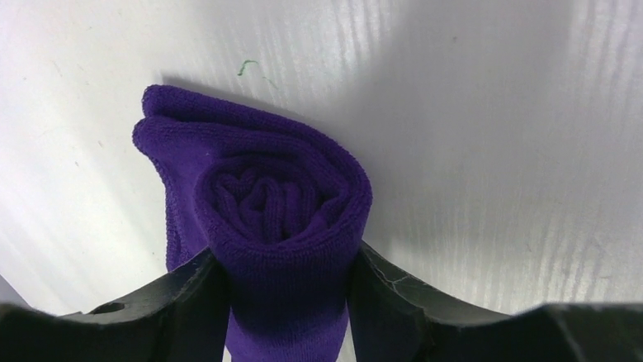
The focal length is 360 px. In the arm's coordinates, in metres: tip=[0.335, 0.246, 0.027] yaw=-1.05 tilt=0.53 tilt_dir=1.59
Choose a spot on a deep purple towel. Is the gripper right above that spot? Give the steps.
Deep purple towel: pixel (267, 185)
Spot straight below the gripper: (287, 239)
Error right in the image ≈ -0.005 m
Error up in the image ≈ 0.028 m
Image right, in the arm's axes = (cos(yaw), sin(yaw)) = (cos(-1.05), sin(-1.05)) = (0.498, -0.867)
Image up, in the arm's axes = (-sin(yaw), cos(yaw)) = (0.867, 0.498)
Move = error right × image right + error up × image up = -0.005 × (0.498, -0.867) + 0.028 × (0.867, 0.498) = (0.022, 0.018) m
Target = tip + move = (0.335, 0.246) + (0.022, 0.018) = (0.357, 0.264) m
Length of the move = √(0.022² + 0.018²) = 0.028 m
Lined up (within 0.02 m)? 0.028 ≥ 0.02, so no
